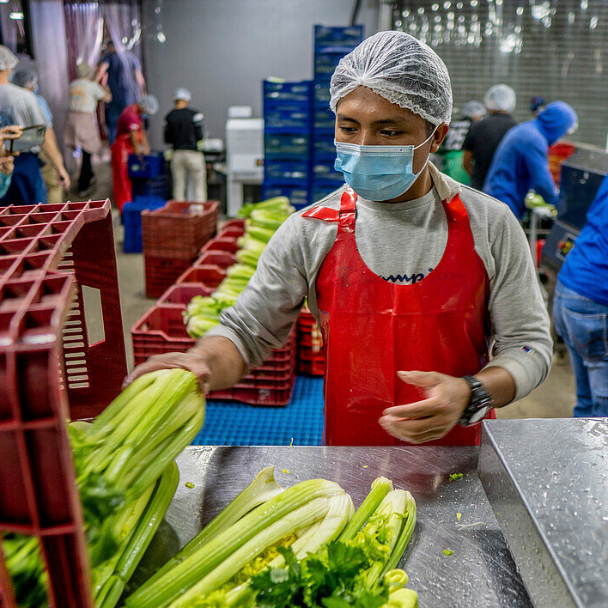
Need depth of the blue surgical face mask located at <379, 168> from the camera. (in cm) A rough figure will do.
118

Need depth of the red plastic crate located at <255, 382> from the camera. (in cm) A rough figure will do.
205

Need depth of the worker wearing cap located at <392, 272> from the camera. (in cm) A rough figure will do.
122

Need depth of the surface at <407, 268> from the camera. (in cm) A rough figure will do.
121

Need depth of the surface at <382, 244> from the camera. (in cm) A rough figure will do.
123

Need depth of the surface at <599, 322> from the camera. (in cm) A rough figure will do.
174

